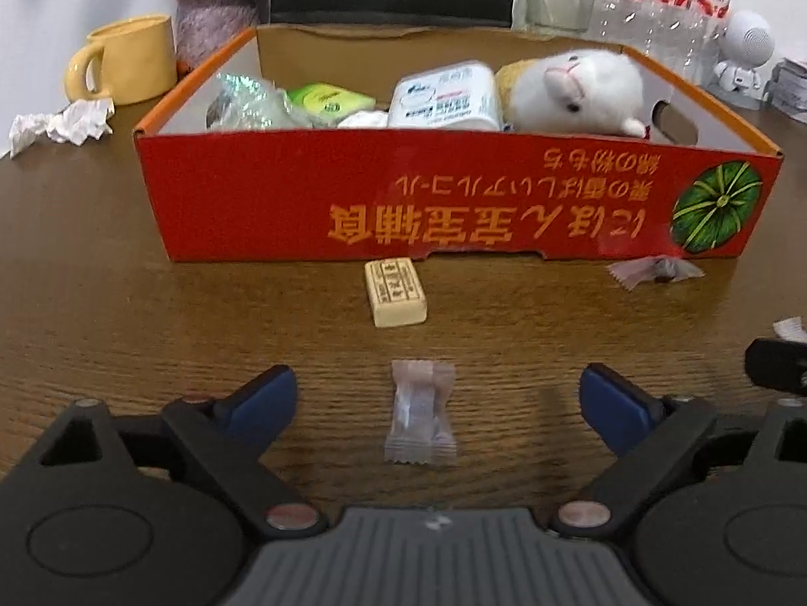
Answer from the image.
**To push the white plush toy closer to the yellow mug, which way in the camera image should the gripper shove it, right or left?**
left

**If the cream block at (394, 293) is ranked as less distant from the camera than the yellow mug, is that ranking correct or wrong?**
correct

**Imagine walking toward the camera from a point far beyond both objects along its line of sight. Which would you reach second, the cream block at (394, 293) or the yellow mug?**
the cream block

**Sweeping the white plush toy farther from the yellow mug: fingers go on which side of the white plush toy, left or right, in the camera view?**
left

